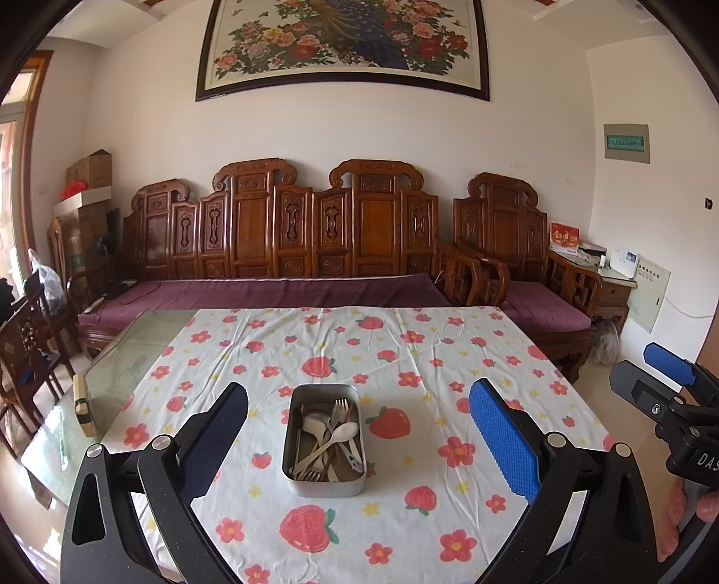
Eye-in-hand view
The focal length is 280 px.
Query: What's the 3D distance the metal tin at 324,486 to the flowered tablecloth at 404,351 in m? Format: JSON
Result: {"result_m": 0.44}
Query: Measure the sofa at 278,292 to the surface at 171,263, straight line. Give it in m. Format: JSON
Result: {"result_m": 0.84}
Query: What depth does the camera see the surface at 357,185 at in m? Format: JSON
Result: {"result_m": 1.41}
